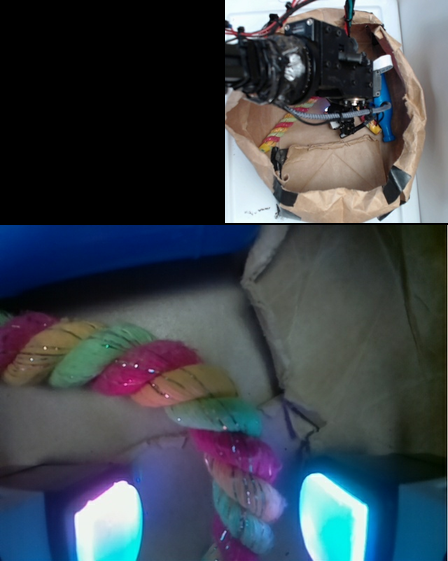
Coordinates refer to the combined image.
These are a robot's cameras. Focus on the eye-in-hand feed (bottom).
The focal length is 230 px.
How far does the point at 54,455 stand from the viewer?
80 mm

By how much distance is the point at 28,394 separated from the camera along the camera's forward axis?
0.08 metres

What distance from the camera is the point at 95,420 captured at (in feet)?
0.27

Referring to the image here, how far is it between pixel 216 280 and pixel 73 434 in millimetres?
77

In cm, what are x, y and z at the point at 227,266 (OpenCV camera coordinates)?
(0.5, -4.8, 8.3)

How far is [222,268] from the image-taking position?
0.08 metres

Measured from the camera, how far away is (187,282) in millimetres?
82

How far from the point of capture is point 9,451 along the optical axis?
0.08 meters

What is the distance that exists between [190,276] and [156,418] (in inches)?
2.06

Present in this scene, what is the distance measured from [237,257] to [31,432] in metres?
0.10

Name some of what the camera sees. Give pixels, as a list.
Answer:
- multicolored rope [175, 383]

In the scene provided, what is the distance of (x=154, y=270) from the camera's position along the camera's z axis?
0.263ft

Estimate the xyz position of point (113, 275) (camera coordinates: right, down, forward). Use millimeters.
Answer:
(-35, -43, 79)

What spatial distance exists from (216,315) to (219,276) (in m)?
0.01

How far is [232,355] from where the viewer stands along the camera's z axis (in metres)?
0.09
